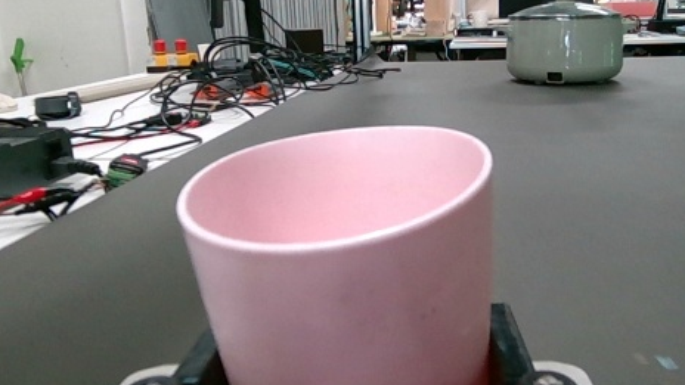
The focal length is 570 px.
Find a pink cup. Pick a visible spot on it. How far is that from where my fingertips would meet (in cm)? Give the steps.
Where the fingertips would meet: at (367, 355), depth ~ 16.4 cm
Pink cup: at (341, 242), depth ~ 9.1 cm
Ahead = object depth - fingertip depth = 9.1 - 16.4 = -7.3 cm
Right of the fingertips ~ 0.1 cm
Down from the fingertips ~ -4.6 cm
Straight-line distance = sqrt(ahead**2 + right**2 + down**2) = sqrt((-7.3)**2 + 0.1**2 + (-4.6)**2) = 8.6 cm
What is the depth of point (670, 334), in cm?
28.5
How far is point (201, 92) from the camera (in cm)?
121.6
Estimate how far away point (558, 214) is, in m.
0.453
